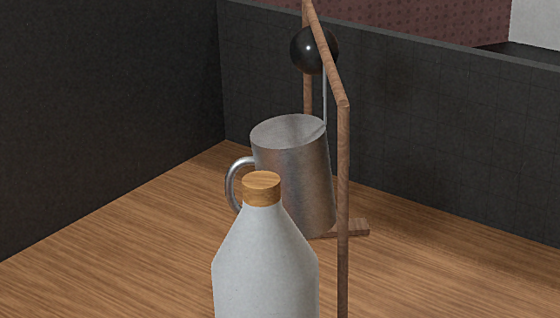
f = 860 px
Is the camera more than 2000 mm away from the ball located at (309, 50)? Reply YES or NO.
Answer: NO
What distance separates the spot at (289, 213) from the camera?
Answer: 905 mm
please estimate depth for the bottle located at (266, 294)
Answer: 666 mm
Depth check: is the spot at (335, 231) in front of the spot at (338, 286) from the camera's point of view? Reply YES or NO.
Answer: NO
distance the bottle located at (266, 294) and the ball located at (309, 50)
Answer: 370 mm
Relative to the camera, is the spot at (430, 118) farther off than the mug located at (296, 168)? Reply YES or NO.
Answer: YES
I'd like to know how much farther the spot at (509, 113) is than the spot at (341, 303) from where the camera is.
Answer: 252 mm
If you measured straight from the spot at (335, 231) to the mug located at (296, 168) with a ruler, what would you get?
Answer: 302 mm
